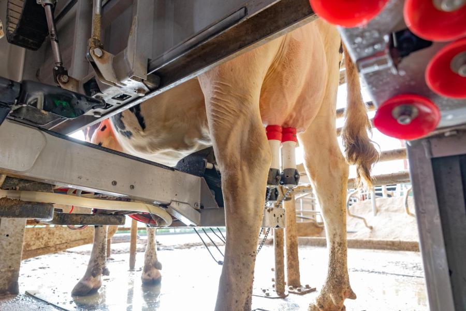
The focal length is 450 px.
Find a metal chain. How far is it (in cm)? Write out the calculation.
Location: (278, 207)
Edges: (256, 254), (285, 187)
Size in the image = sqrt((285 - 256)^2 + (254 - 187)^2) = 73 px
Actual size ≈ 30.1 cm
Distance = focal length * actual size / size in the image = 450 * 30.1 / 73 = 185.5 cm
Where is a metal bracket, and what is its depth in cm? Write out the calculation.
Location: (86, 219)
Edges: (45, 221), (124, 220)
Size in the image = sqrt((124 - 45)^2 + (221 - 220)^2) = 79 px
Actual size ≈ 29.2 cm
Distance = focal length * actual size / size in the image = 450 * 29.2 / 79 = 166.3 cm
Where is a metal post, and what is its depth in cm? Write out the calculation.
Location: (291, 243)
Edges: (290, 194), (293, 286)
Size in the image = sqrt((293 - 290)^2 + (286 - 194)^2) = 92 px
Actual size ≈ 47.9 cm
Distance = focal length * actual size / size in the image = 450 * 47.9 / 92 = 234.3 cm
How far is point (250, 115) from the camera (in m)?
1.480
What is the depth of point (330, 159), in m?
1.969
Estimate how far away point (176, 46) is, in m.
1.162
